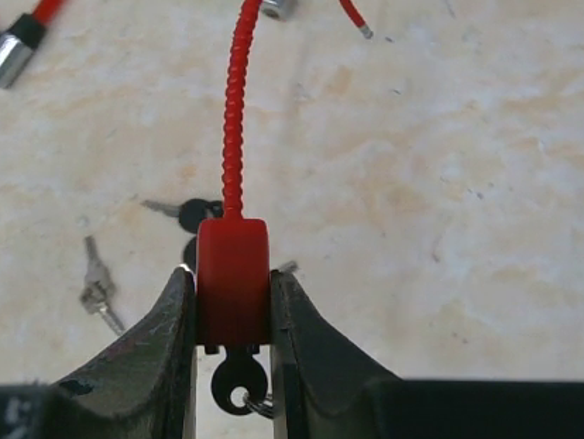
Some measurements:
From the viewpoint of this photo, point (109, 174) is 38cm away.
The vector from point (318, 220) to point (107, 251) has a length of 15cm.
The distance from the camera to point (529, 106) is 30cm.
